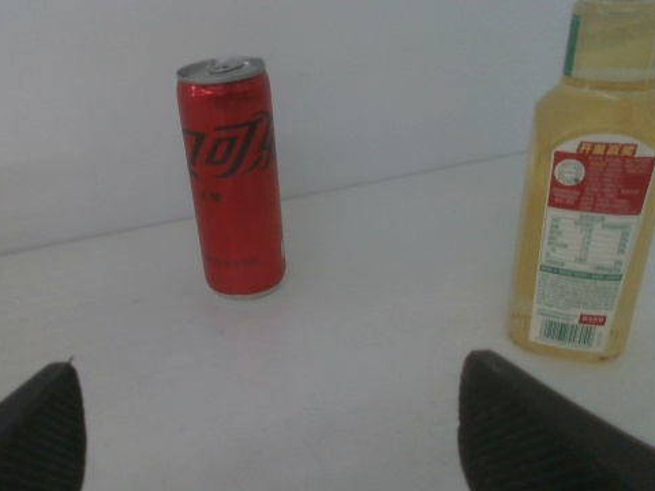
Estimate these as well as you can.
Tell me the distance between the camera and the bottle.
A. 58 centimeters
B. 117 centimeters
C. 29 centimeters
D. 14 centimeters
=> C
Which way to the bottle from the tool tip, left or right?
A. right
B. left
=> A
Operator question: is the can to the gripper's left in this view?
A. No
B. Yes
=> B
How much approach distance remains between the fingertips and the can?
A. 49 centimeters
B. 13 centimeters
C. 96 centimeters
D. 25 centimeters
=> D
